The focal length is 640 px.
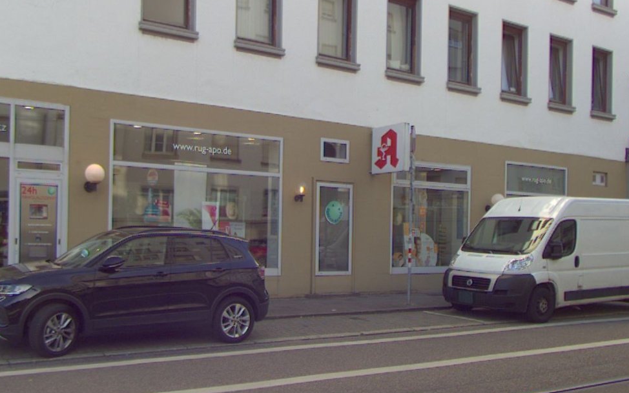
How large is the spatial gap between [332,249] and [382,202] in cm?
243

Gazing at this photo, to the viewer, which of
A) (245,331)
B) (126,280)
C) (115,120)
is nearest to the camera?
(126,280)

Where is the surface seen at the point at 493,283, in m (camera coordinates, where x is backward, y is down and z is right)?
(-12.45, 1.61, 3.39)

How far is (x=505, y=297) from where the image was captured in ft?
40.6

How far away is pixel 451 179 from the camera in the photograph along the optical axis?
17203 millimetres

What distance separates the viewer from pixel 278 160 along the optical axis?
14075 millimetres

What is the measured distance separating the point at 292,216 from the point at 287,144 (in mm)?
1553

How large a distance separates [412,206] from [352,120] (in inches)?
128

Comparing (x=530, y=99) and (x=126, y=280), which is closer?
(x=126, y=280)

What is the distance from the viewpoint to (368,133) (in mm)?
15563

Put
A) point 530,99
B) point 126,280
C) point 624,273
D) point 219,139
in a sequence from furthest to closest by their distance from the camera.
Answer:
point 530,99 → point 219,139 → point 624,273 → point 126,280

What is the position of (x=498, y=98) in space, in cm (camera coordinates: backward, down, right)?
(-1843, -261, 509)

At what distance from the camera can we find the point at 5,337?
809 centimetres

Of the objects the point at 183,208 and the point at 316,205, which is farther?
the point at 316,205

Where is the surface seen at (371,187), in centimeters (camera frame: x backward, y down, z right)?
(-1563, -20, 134)

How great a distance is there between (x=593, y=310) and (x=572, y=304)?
0.76m

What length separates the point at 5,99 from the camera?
1125 cm

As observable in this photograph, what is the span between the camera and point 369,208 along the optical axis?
51.3 ft

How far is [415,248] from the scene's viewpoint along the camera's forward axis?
17.0 meters

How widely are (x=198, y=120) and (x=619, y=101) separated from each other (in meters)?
15.3

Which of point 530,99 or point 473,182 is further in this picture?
point 530,99

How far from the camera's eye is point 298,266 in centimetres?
1429

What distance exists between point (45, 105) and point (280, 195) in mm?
5188
